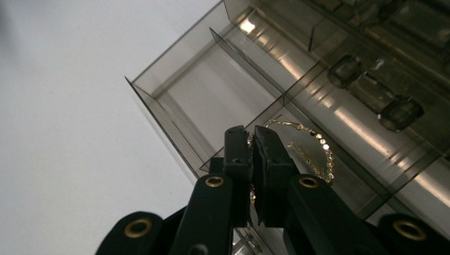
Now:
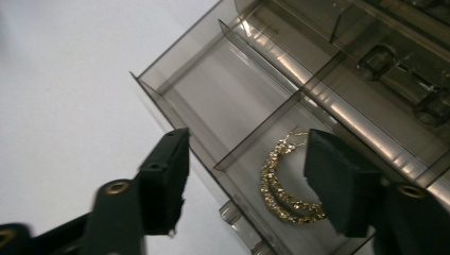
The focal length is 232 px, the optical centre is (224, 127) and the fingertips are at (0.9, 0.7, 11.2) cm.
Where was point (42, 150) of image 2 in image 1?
[44, 149]
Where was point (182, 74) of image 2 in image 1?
[175, 79]
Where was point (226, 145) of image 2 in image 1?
[214, 147]
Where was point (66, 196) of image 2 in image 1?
[64, 193]
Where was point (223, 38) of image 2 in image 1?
[215, 45]
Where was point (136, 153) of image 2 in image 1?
[130, 153]
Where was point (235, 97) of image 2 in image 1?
[224, 101]
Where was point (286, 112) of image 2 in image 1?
[272, 115]
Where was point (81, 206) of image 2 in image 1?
[77, 204]
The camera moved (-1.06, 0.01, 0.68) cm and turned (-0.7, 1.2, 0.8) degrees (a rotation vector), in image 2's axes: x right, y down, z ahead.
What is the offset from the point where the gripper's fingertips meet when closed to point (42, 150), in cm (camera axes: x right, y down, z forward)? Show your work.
Match in image 1: (44, 149)
Lens distortion: small
Corrected for the turn = (44, 149) rotated by (0.7, -1.2, -0.8) degrees = (37, 149)
Parallax in x = 37 − 42 = -5 px, too small to triangulate
Depth ≈ 18.0 cm
Right of the camera ≈ -14.3 cm
Down from the camera ≈ 1.8 cm
From the fingertips = (right, down, depth) − fingertips = (-14.3, 1.8, 18.0) − (0.9, 0.7, 11.2) = (-15.2, 1.1, 6.8) cm
Would the fingertips close on that exact spot? no
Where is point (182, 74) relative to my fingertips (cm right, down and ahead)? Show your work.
Match in image 1: (175, 79)
Lens distortion: small
Corrected for the turn = (175, 79) rotated by (0.7, -1.2, -0.8) degrees = (169, 77)
Parallax in x = 169 − 182 = -13 px
Pixels from centre = 169 − 224 = -55 px
Depth = (focal length × move right − pixels from centre × move ahead) ÷ parallax = (232 × (-1.06) − (-55) × 0.68) ÷ (-13) = (-245.92 − (-37.4)) ÷ (-13) = -208.52 ÷ (-13) = 16.0 cm
Right of the camera = (x − centre x) × depth ÷ focal length = (182 − 224) × 16.0 ÷ 232 = -2.9 cm
Down from the camera = (y − centre y) × depth ÷ focal length = (74 − 127) × 16.0 ÷ 232 = -3.7 cm
From the fingertips = (right, down, depth) − fingertips = (-2.9, -3.7, 16.0) − (0.9, 0.7, 11.2) = (-3.8, -4.4, 4.8) cm
Would the fingertips close on that exact spot? no
